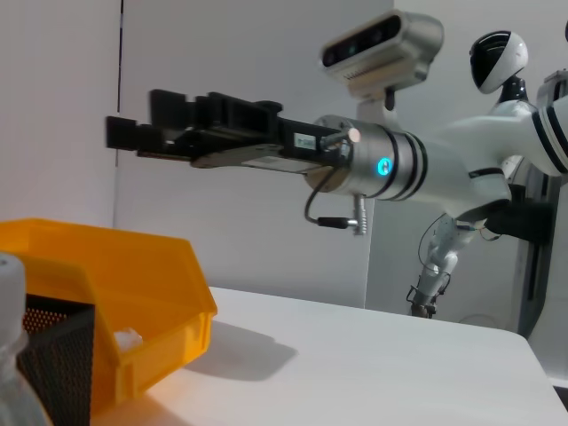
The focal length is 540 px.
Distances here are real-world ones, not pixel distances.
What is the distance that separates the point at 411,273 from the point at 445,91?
0.896 metres

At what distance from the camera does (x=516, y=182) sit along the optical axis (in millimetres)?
2056

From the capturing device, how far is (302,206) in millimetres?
805

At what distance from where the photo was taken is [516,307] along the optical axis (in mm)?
2015

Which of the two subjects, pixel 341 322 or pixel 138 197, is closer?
pixel 341 322

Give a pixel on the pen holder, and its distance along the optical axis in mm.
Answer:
(54, 355), 289 mm

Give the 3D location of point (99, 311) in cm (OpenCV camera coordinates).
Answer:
(-11.7, 6.3, 35.6)

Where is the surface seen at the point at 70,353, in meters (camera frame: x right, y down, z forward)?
(-0.115, 0.077, 0.304)

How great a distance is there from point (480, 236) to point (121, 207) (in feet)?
6.849

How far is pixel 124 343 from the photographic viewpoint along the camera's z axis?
16.93 inches

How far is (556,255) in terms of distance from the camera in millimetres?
1815

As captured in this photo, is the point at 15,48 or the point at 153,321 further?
the point at 15,48

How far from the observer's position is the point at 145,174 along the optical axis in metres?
0.841

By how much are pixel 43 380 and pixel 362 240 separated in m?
0.572

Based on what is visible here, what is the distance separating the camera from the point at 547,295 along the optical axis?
1.845 metres

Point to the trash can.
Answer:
(107, 302)

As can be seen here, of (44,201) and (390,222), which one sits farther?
(390,222)

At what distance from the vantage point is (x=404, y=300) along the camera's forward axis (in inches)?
106.69

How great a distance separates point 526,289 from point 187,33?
162.9 cm
